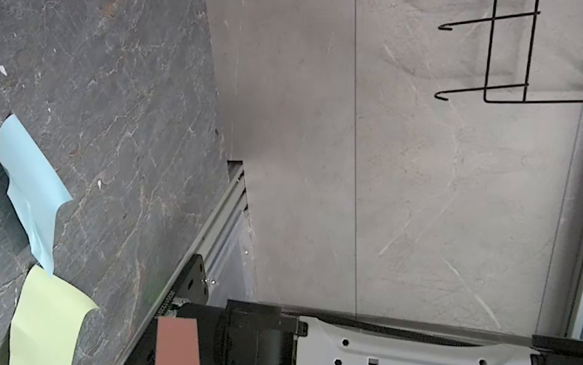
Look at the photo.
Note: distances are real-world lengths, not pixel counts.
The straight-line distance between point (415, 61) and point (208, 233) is 33.6 centimetres.
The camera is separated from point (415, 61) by 65.0 centimetres.
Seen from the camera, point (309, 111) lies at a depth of 70.1 centimetres.
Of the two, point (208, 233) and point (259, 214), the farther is point (259, 214).
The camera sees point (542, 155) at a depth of 67.4 centimetres.
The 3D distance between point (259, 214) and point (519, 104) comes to 38.0 centimetres.
